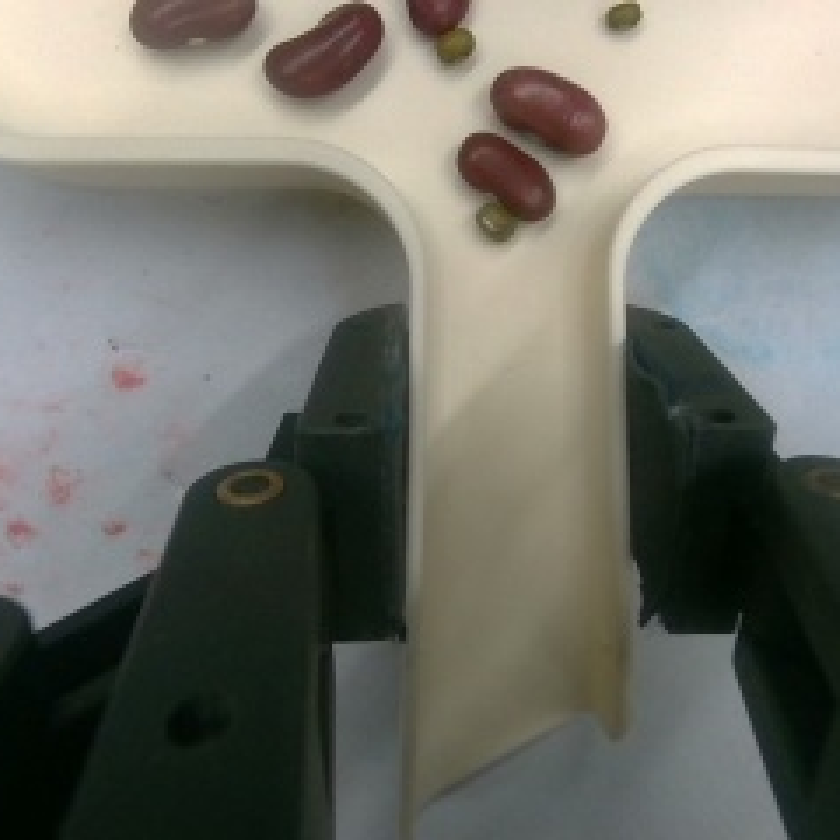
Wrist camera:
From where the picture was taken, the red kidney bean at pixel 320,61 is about ten centimetres away.
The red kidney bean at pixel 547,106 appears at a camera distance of ten centimetres.
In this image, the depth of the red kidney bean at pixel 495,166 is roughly ten centimetres.
